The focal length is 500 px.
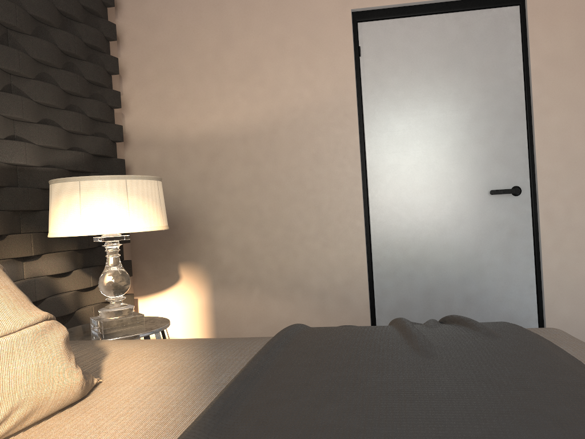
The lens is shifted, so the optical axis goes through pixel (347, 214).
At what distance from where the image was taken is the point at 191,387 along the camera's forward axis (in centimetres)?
88

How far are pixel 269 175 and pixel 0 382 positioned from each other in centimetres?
242

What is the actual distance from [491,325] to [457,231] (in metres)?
1.73

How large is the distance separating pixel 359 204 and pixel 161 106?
1.37 meters

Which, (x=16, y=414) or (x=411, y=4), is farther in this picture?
(x=411, y=4)

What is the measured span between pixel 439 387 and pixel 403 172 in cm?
229

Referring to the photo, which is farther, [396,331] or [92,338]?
[92,338]

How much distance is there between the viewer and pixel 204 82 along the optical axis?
10.1ft

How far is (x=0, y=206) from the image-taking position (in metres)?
2.06

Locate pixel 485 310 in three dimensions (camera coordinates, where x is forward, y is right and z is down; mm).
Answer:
(2949, 810, 561)

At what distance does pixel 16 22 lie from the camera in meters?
2.18

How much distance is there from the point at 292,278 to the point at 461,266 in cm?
101

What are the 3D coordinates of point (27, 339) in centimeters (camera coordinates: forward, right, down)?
(71, -45, 18)

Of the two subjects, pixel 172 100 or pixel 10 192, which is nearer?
pixel 10 192

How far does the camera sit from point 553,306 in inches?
112

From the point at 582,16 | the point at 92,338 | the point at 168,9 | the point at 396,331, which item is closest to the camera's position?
the point at 396,331

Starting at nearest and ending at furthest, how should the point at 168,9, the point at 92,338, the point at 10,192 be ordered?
the point at 92,338
the point at 10,192
the point at 168,9

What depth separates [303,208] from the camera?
3015mm

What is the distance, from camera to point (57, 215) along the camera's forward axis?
1.94 m

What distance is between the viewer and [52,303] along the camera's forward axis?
2310 mm

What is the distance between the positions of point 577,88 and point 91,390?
2.79m

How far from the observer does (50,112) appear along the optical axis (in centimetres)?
241

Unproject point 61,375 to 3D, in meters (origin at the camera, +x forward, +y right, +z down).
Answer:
(0.76, -0.43, 0.24)
